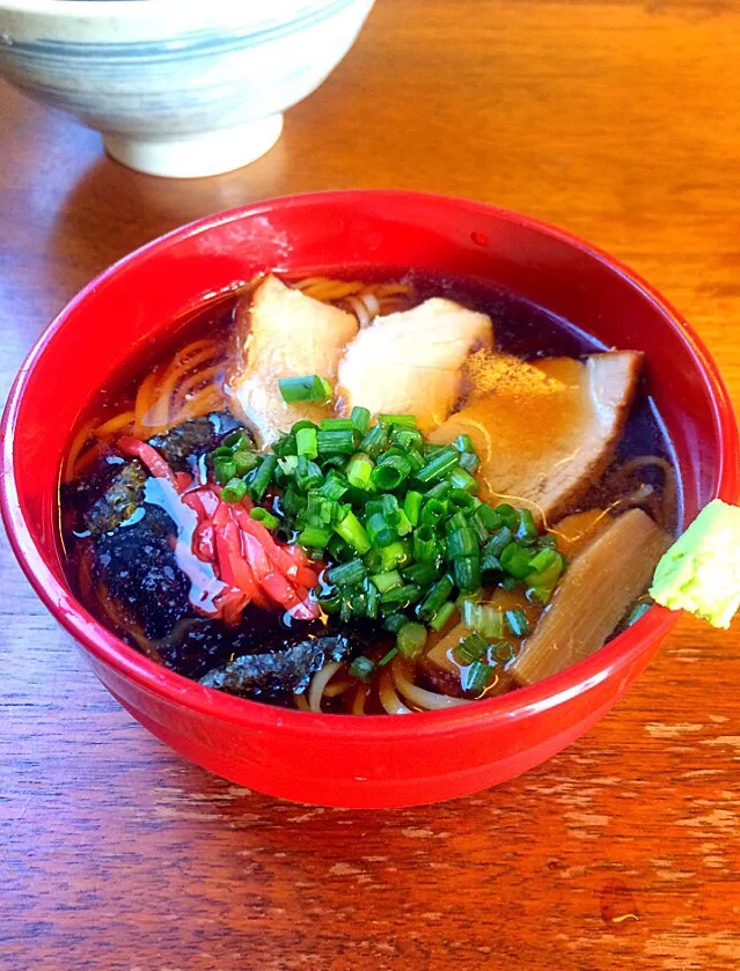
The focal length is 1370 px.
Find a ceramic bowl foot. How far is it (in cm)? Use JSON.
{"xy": [196, 151], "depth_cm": 40.6}
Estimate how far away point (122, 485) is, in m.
0.31
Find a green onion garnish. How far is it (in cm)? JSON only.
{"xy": [395, 528], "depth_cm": 28.9}
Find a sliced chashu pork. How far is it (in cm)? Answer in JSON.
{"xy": [548, 427], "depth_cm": 32.6}
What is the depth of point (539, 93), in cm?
46.0
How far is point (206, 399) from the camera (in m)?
0.33
